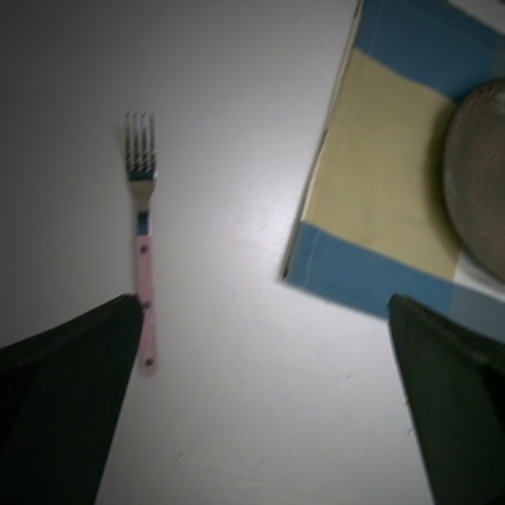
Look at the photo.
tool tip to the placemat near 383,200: 30 centimetres
